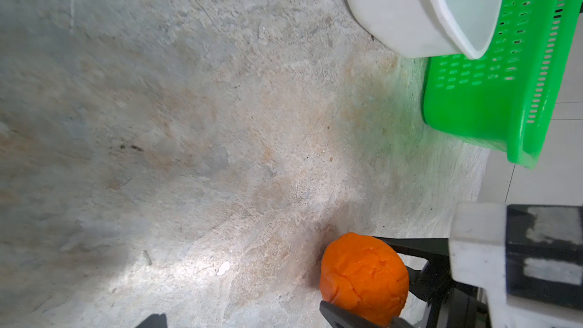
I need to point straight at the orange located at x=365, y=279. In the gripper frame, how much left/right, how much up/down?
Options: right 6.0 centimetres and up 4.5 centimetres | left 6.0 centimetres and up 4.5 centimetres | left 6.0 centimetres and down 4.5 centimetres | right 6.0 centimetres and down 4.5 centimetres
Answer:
right 6.0 centimetres and down 4.5 centimetres
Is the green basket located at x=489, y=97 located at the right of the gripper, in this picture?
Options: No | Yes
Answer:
Yes
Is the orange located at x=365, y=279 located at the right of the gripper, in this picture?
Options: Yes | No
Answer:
Yes
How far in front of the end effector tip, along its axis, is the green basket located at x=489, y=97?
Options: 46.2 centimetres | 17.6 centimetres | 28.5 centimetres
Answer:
17.6 centimetres
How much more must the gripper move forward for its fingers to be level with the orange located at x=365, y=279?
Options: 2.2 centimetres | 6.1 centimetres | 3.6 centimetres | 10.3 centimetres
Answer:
6.1 centimetres
